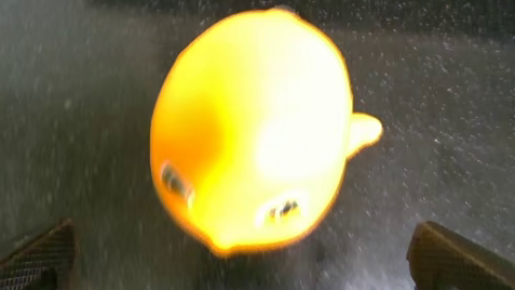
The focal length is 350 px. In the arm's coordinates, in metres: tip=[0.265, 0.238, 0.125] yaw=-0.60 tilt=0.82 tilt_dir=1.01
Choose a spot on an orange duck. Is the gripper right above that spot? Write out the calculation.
Orange duck: pixel (252, 145)
Where the gripper would land: (242, 264)
Offset right in the image ≈ 0.008 m
Offset up in the image ≈ 0.026 m
Image right, in the arm's axes = (cos(yaw), sin(yaw)) = (cos(-0.60), sin(-0.60)) = (0.825, -0.565)
Image up, in the arm's axes = (-sin(yaw), cos(yaw)) = (0.565, 0.825)
Move = offset right × image right + offset up × image up = 0.008 × (0.825, -0.565) + 0.026 × (0.565, 0.825) = (0.021, 0.017) m
Target = tip + move = (0.265, 0.238) + (0.021, 0.017) = (0.286, 0.255) m
Length of the move = √(0.021² + 0.017²) = 0.027 m
Lined up (within 0.02 m)? 0.027 ≥ 0.02, so no
